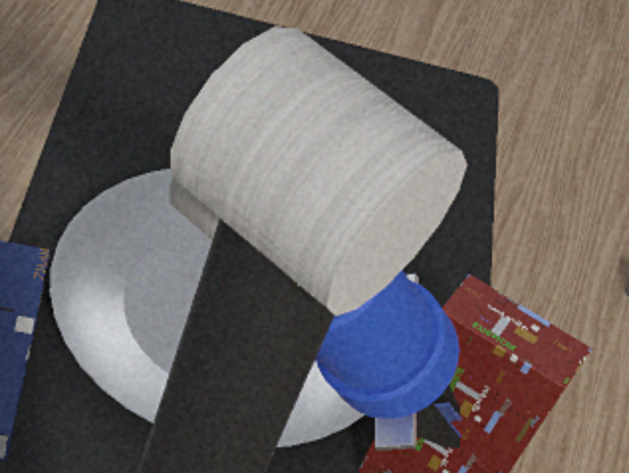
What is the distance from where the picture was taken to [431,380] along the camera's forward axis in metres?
0.702

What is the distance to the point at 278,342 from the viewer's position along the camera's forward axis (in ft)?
1.339

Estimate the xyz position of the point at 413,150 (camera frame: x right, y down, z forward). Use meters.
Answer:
(0.025, -0.022, 0.362)

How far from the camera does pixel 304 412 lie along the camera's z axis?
944 mm

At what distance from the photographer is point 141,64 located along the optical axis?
46.10 inches

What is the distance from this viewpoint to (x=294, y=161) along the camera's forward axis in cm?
36.1

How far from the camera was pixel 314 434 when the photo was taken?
3.030 ft

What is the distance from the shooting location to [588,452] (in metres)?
1.003

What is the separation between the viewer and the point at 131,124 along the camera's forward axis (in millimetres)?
1118

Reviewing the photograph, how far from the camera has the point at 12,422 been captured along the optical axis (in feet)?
2.924
